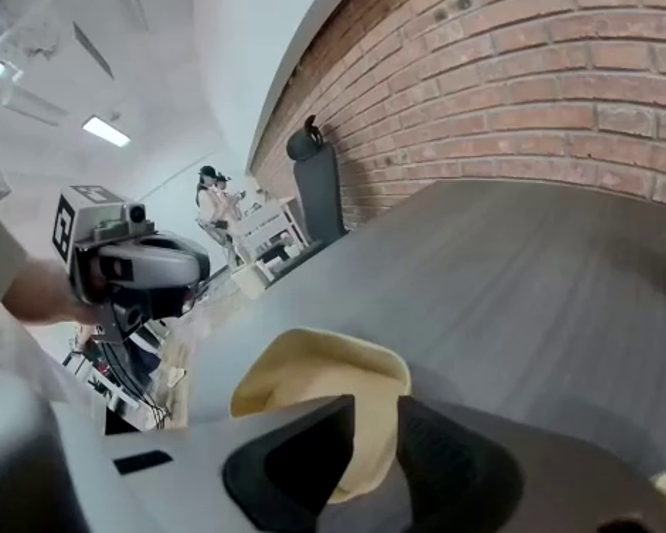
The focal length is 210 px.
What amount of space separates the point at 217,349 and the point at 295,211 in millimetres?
2126

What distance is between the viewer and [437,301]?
8.85 inches

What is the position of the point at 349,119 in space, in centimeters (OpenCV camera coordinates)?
(4.7, -64.2, 85.6)

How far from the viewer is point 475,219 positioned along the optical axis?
332mm

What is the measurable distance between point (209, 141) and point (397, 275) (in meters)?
4.736

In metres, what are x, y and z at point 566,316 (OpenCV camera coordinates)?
(0.213, 0.041, 0.121)

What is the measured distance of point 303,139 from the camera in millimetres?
970

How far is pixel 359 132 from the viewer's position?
0.851m

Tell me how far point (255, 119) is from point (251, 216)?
2.471ft

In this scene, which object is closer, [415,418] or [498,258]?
[415,418]

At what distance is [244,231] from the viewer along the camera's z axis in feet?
5.213

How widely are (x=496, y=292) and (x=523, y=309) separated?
0.038 meters

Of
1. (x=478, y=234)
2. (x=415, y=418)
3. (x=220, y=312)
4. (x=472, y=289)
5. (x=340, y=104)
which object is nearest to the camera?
(x=415, y=418)

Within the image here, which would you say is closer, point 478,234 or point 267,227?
point 478,234

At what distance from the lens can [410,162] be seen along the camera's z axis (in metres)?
0.702

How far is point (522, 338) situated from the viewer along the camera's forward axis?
0.443 feet

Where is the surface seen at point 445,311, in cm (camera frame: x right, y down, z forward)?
(12.2, 4.7, 20.6)

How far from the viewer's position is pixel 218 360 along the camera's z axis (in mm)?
346

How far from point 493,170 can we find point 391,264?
0.421 meters

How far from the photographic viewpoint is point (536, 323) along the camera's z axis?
13.6cm

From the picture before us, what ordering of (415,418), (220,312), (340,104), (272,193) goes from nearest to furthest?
(415,418) < (340,104) < (220,312) < (272,193)

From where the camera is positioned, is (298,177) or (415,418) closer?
(415,418)

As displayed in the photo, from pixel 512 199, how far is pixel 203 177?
268.6cm
